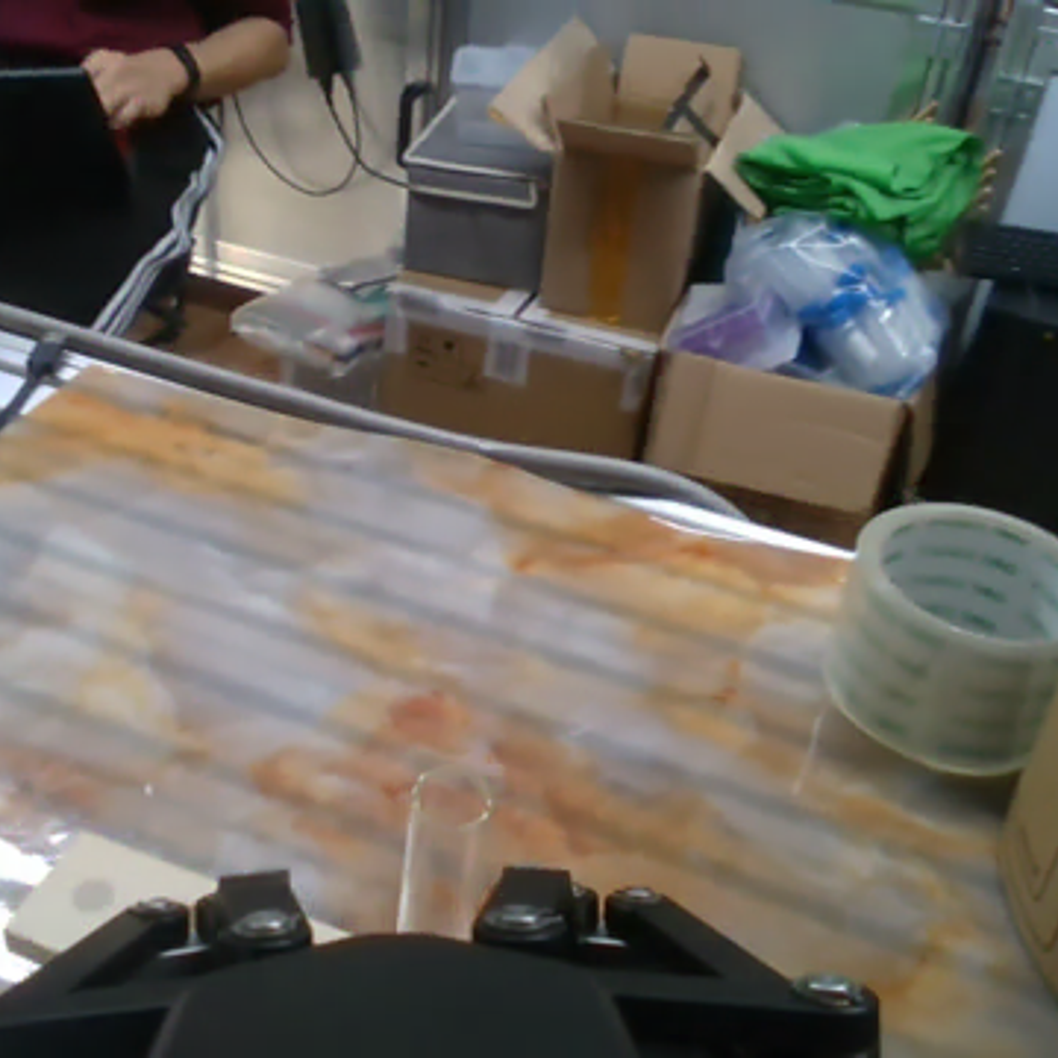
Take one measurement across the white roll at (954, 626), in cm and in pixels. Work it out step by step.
Real size ≈ 10.9 cm
Edges: (909, 756), (995, 512)
Size in pixels = √((995 − 909)² + (756 − 512)²) = 259 px
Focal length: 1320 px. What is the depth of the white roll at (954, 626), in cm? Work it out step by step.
Distance from the camera = focal length × real size ÷ size in pixels = 1320 × 10.9 ÷ 259 = 55.6 cm
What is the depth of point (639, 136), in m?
1.590
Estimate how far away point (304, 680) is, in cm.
52.8
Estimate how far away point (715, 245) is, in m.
1.762
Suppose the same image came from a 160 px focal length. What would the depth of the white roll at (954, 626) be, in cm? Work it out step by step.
Distance from the camera = focal length × real size ÷ size in pixels = 160 × 10.9 ÷ 259 = 6.7 cm
